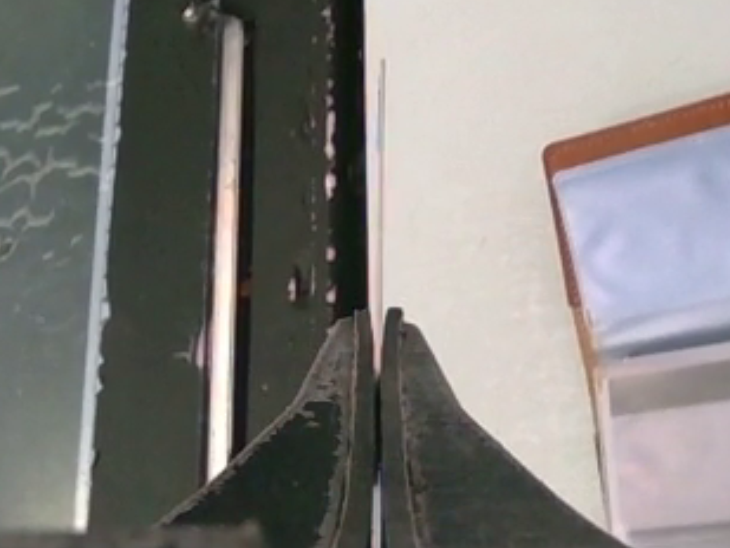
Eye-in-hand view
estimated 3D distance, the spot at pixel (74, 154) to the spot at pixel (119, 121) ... 2.9 cm
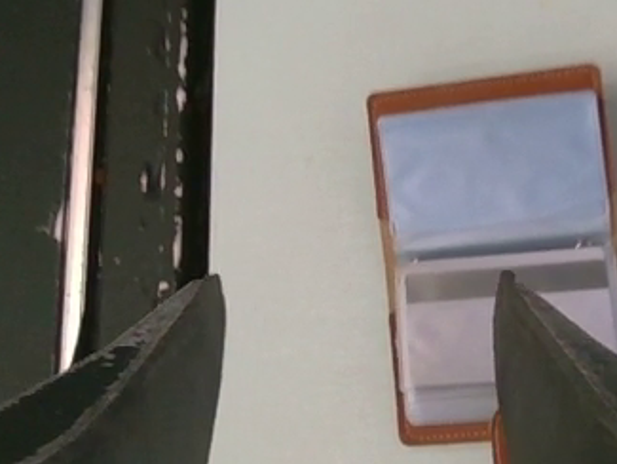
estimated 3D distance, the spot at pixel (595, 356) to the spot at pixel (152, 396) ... 5.6 cm
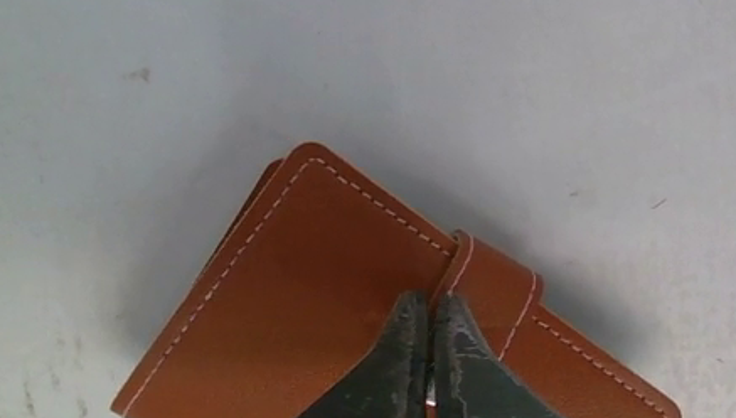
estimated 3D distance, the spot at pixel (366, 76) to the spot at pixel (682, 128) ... 7.1 cm
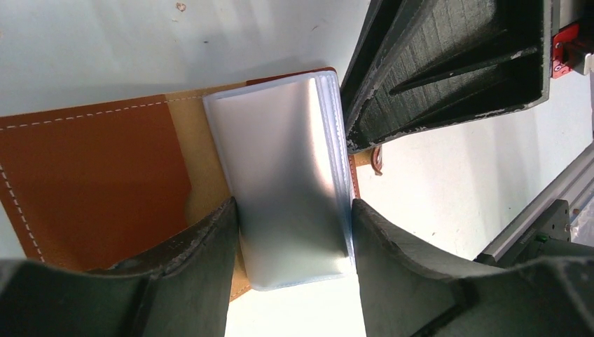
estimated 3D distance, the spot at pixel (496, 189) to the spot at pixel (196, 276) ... 31.3 cm
